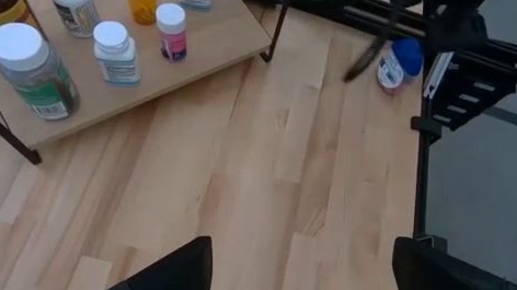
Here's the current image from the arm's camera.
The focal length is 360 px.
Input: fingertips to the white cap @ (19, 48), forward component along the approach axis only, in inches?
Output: 12 inches
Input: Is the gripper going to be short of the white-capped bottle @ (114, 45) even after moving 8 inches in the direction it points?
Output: yes
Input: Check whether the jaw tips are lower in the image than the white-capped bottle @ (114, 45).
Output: yes
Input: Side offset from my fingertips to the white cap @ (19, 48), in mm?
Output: left by 284 millimetres
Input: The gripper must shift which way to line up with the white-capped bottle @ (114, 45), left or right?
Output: left
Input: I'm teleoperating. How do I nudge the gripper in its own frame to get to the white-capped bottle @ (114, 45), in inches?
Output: left by 8 inches, up by 3 inches and forward by 15 inches
